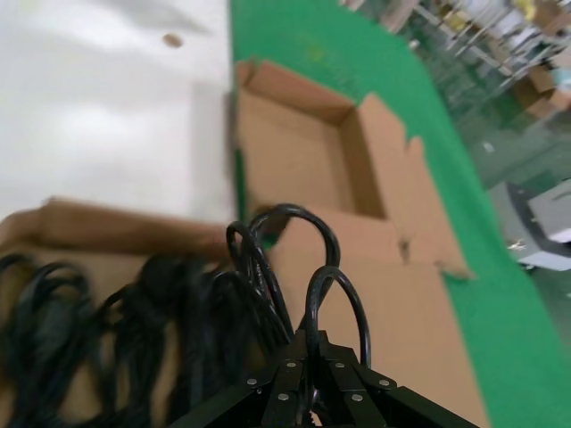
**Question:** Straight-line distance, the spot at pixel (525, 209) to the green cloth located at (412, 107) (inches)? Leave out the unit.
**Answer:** 71

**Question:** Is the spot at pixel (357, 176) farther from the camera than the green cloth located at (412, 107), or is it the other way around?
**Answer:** green cloth located at (412, 107)

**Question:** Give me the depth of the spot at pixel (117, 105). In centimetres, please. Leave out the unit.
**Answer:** 40

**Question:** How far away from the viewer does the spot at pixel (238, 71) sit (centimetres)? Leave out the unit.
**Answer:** 47

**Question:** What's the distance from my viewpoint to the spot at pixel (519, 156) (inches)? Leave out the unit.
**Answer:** 141

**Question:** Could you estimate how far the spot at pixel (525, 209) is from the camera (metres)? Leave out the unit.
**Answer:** 2.15

